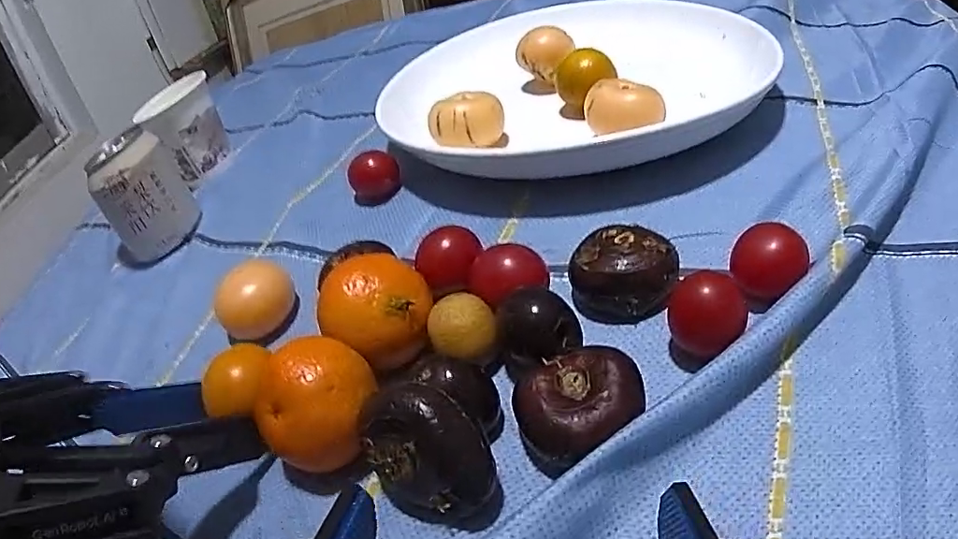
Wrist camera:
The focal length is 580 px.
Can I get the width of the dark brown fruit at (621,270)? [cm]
4.2 cm
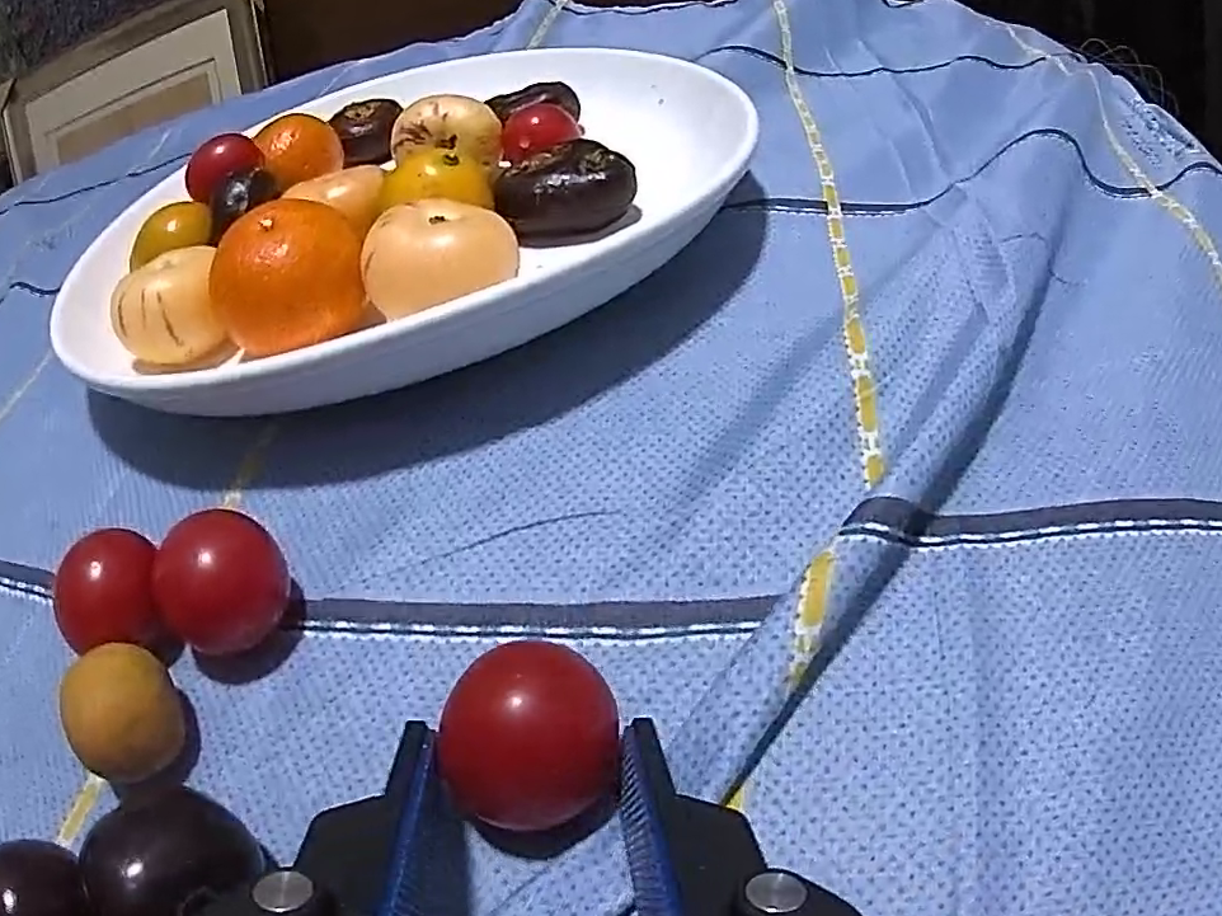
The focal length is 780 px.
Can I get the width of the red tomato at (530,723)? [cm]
2.7 cm
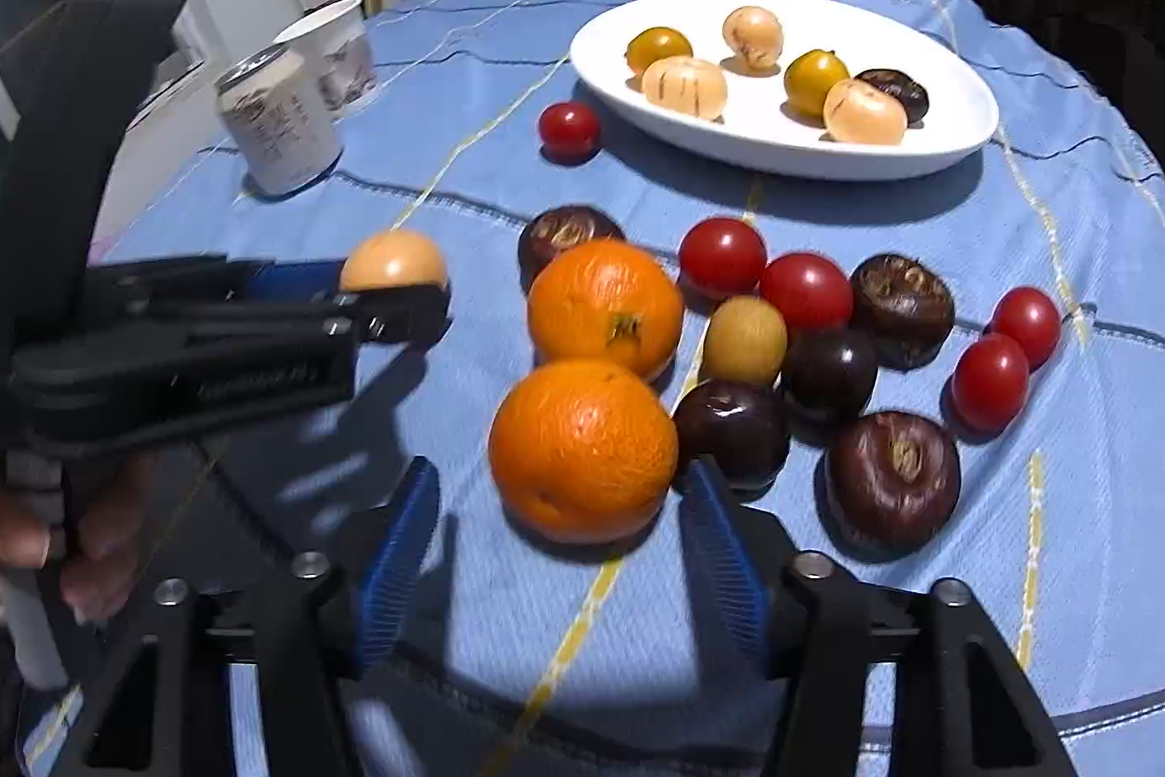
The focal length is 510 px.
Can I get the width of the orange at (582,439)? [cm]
4.5 cm
